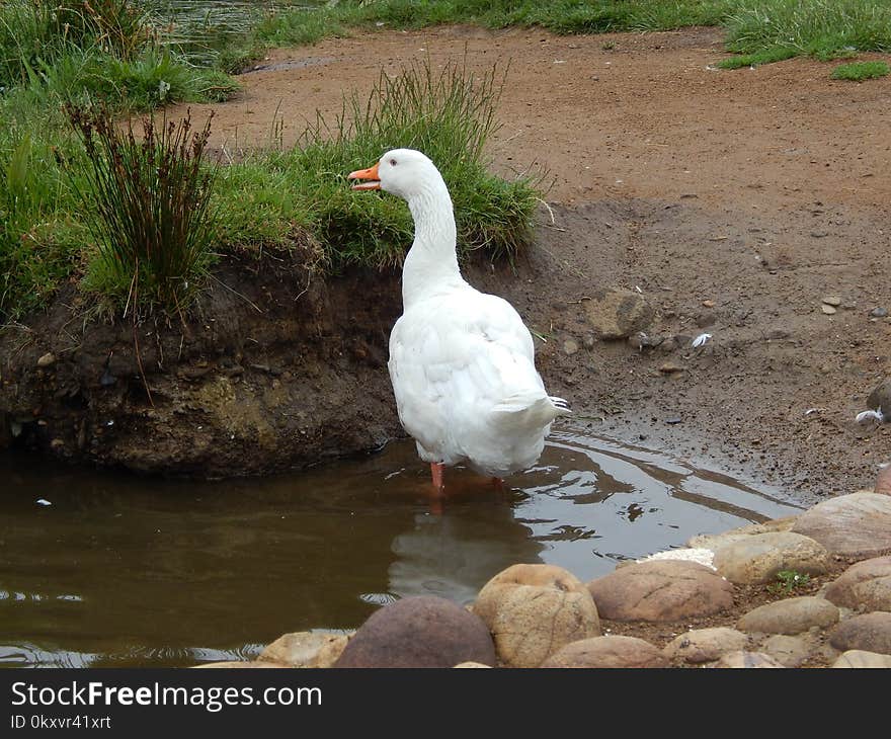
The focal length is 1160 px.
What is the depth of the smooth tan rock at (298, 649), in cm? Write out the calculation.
Edges: (256, 659), (353, 633)
Physical size ≈ 31.9 cm
Size in the image = sqrt((353 - 256)^2 + (659 - 633)^2) = 100 px
Distance = focal length * physical size / size in the image = 1160 * 31.9 / 100 = 370.0 cm
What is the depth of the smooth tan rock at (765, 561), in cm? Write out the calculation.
Edges: (713, 566), (827, 550)
Physical size ≈ 37.8 cm
Size in the image = sqrt((827 - 713)^2 + (566 - 550)^2) = 115 px
Distance = focal length * physical size / size in the image = 1160 * 37.8 / 115 = 381.3 cm
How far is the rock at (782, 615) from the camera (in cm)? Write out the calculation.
Edges: (736, 626), (840, 610)
Physical size ≈ 30.6 cm
Size in the image = sqrt((840 - 736)^2 + (626 - 610)^2) = 105 px
Distance = focal length * physical size / size in the image = 1160 * 30.6 / 105 = 338.1 cm
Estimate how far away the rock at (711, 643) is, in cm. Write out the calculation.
Edges: (663, 651), (748, 639)
Physical size ≈ 24.2 cm
Size in the image = sqrt((748 - 663)^2 + (651 - 639)^2) = 86 px
Distance = focal length * physical size / size in the image = 1160 * 24.2 / 86 = 326.4 cm
